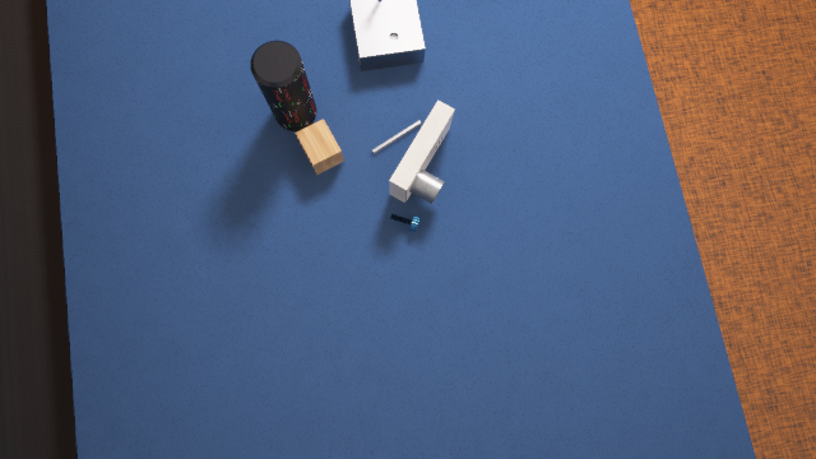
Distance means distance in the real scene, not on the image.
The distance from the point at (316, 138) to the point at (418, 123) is 13.1 centimeters.
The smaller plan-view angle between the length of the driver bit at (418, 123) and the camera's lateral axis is 34 deg.
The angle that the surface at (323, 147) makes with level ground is 0 deg.
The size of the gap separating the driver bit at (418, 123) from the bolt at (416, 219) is 8.0 centimeters.
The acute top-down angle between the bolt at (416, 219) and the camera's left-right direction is 17 deg.
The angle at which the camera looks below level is 79 deg.
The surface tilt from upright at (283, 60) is 90 deg.
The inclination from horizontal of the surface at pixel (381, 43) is 1 deg.
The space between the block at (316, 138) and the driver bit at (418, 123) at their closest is 3.7 centimeters.
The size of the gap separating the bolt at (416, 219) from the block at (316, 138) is 9.0 centimeters.
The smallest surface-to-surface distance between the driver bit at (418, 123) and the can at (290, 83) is 8.1 centimeters.
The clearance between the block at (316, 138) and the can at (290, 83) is 1.3 centimeters.
